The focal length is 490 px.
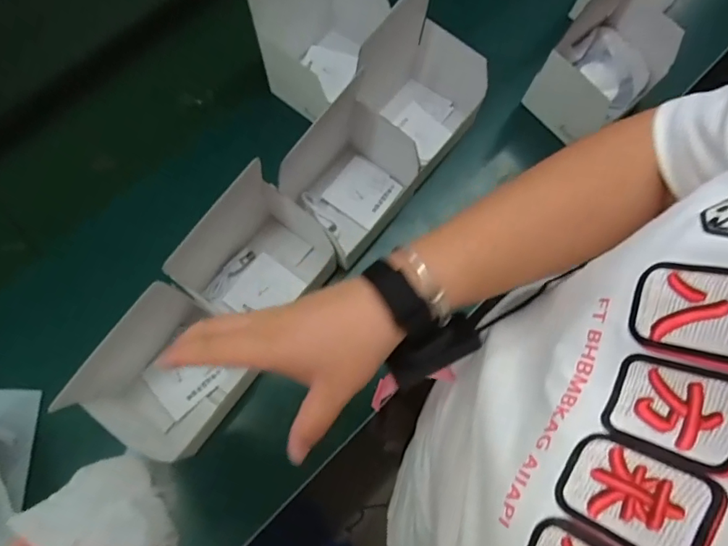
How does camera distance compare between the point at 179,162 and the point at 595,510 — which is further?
the point at 179,162

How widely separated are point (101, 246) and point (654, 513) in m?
0.728

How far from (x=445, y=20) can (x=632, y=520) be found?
140.5cm

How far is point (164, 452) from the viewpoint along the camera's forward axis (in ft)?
1.912

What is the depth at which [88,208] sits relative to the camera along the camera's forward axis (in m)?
0.696

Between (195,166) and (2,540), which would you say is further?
(195,166)

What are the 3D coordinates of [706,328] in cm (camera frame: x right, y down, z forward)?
(14.1, 2.3, 20.3)

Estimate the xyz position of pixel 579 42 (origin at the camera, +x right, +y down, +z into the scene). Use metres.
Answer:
(0.289, -0.308, 0.660)

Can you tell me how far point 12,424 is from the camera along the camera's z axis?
22.65 inches

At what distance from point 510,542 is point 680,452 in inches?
3.18

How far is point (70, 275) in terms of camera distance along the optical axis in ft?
2.275

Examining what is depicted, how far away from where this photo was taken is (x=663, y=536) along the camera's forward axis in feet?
0.597

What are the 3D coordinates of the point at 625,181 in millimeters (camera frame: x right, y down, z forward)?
(171, -60, 322)

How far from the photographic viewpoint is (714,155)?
0.281 m

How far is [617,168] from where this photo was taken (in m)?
0.328

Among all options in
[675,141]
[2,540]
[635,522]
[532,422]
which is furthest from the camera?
[2,540]

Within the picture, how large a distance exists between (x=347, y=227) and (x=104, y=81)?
1.249 ft

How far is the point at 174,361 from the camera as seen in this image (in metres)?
0.331

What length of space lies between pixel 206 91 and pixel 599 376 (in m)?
0.661

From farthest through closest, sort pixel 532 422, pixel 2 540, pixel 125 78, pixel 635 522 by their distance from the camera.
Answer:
pixel 125 78 > pixel 2 540 > pixel 532 422 > pixel 635 522

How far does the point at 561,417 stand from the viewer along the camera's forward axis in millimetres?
236

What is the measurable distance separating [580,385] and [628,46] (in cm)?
60.7

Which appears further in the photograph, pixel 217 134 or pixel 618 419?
pixel 217 134
